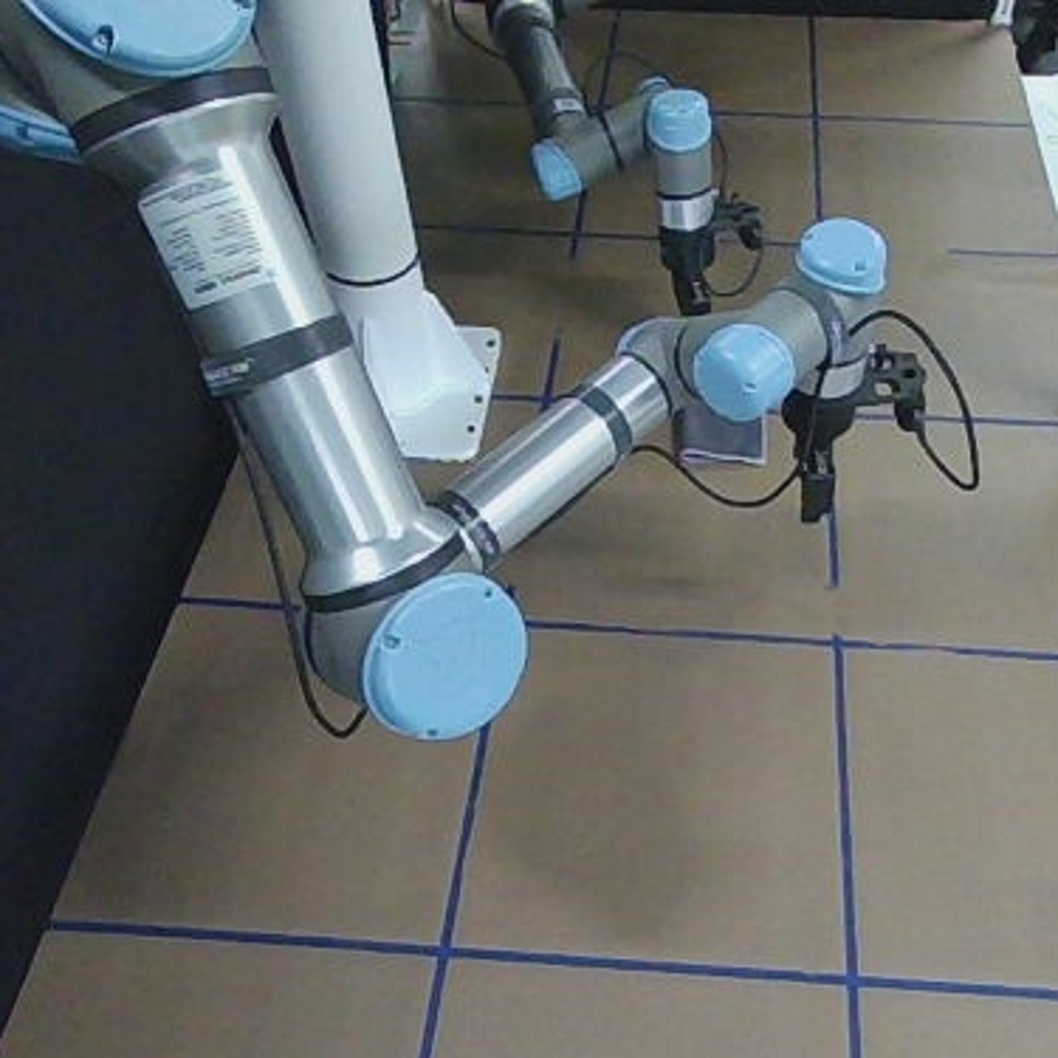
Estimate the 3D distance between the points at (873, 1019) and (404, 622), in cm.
60.8
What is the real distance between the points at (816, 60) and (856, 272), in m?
1.48
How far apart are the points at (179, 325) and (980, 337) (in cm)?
114.3
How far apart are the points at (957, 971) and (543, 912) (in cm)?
41.1
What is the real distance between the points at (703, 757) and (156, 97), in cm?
79.2
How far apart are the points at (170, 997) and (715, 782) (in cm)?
58.0
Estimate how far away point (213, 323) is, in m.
0.62
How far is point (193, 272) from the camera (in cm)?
60.2
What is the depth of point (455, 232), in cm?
171.0
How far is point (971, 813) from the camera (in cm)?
111.0
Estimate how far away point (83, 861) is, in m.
1.07
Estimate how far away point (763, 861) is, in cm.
107.7
